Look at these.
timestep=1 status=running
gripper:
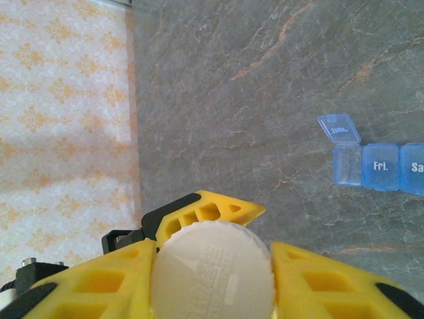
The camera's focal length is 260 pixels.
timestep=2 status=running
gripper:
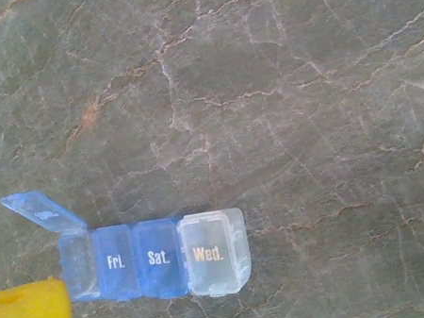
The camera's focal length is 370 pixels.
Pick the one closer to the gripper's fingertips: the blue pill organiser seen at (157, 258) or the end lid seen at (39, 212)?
the blue pill organiser
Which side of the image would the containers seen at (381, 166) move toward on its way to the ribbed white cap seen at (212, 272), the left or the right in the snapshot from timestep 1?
left
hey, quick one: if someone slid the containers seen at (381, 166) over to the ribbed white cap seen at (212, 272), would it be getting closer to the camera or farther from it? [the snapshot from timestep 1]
closer
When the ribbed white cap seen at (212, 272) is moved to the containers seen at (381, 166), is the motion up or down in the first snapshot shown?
up
